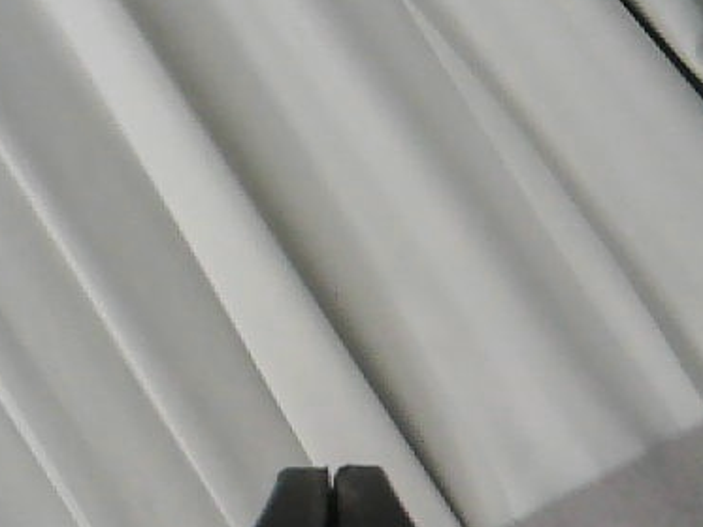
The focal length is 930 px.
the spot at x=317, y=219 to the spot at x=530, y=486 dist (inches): 11.9
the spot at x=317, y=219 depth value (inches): 32.9
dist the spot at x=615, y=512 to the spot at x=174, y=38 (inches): 21.3
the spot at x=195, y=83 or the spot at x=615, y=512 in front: spot at x=615, y=512
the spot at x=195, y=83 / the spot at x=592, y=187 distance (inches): 14.1
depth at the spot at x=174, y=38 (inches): 32.5
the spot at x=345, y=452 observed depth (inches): 32.6
